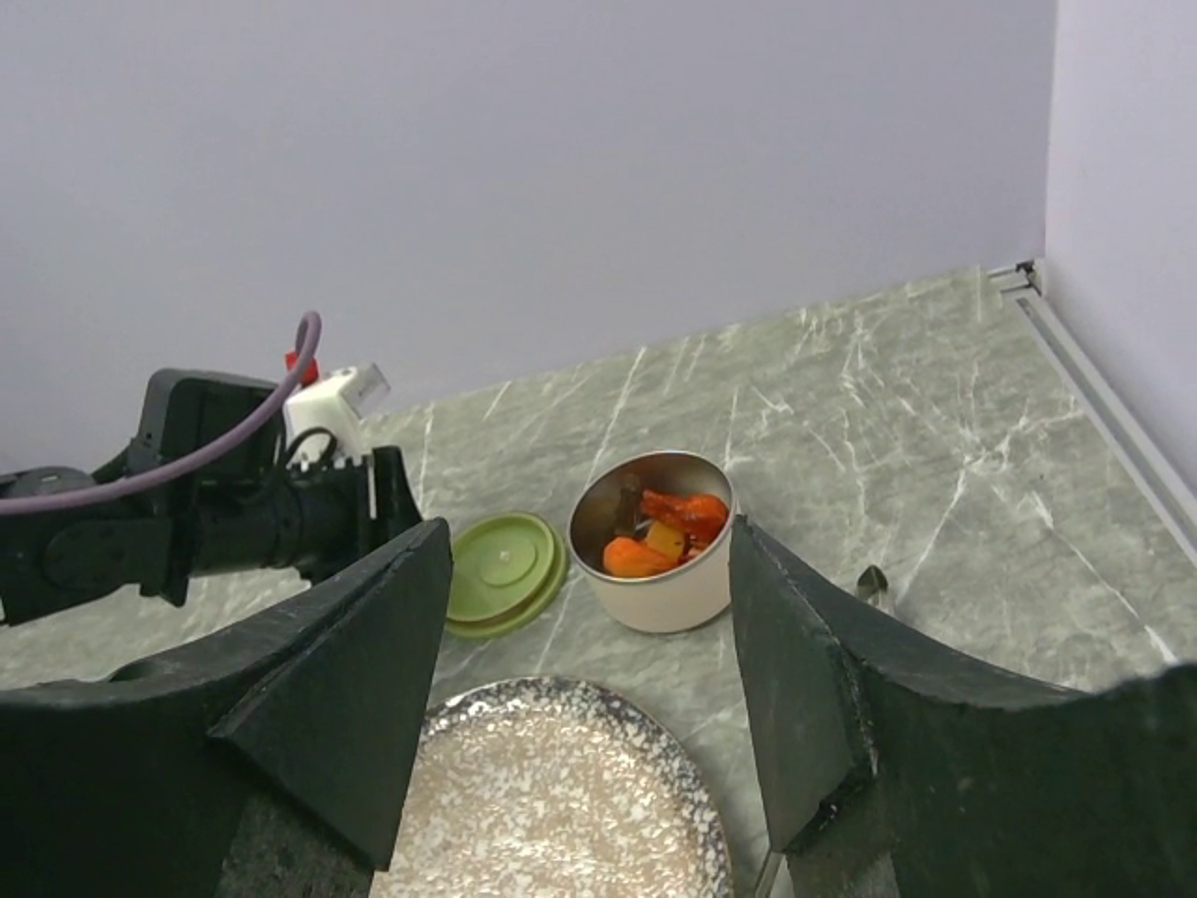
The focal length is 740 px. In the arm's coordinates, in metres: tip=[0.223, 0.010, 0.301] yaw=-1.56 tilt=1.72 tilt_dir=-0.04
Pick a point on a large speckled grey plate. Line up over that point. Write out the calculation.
Large speckled grey plate: pixel (550, 790)
Where the gripper would land: below the picture
Gap right in the picture ≈ -0.136 m
Gap up in the picture ≈ 0.087 m
Picture right, in the arm's axes = (cos(yaw), sin(yaw)) = (cos(-1.56), sin(-1.56)) = (0.011, -1.000)
Picture up, in the arm's axes = (-sin(yaw), cos(yaw)) = (1.000, 0.011)
Move = gap right * picture right + gap up * picture up = -0.136 * (0.011, -1.000) + 0.087 * (1.000, 0.011) = (0.086, 0.137) m
Target = tip + move = (0.223, 0.010) + (0.086, 0.137) = (0.309, 0.147) m
Length of the move = sqrt(0.086^2 + 0.137^2) = 0.162 m
Lined up before moving (within 0.02 m)? 0.162 >= 0.02, so no
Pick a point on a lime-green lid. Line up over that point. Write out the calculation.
Lime-green lid: pixel (509, 560)
Where the gripper would land: below the picture
Gap right in the picture ≈ -0.182 m
Gap up in the picture ≈ 0.270 m
Picture right, in the arm's axes = (cos(yaw), sin(yaw)) = (cos(-1.56), sin(-1.56)) = (0.011, -1.000)
Picture up, in the arm's axes = (-sin(yaw), cos(yaw)) = (1.000, 0.011)
Move = gap right * picture right + gap up * picture up = -0.182 * (0.011, -1.000) + 0.270 * (1.000, 0.011) = (0.268, 0.185) m
Target = tip + move = (0.223, 0.010) + (0.268, 0.185) = (0.491, 0.195) m
Length of the move = sqrt(0.268^2 + 0.185^2) = 0.326 m
Lined up before moving (within 0.02 m)? 0.326 >= 0.02, so no
